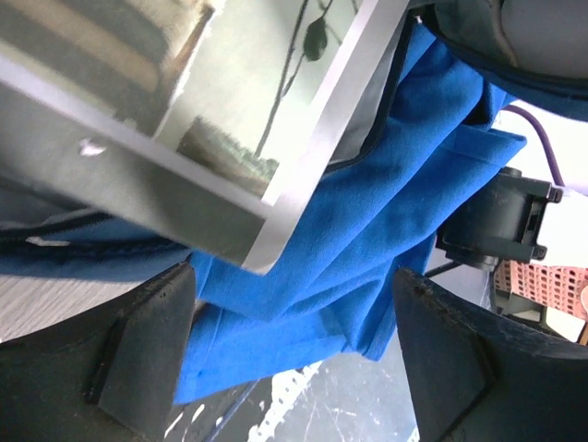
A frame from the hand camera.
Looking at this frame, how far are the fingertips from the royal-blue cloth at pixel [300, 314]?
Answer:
17.2 centimetres
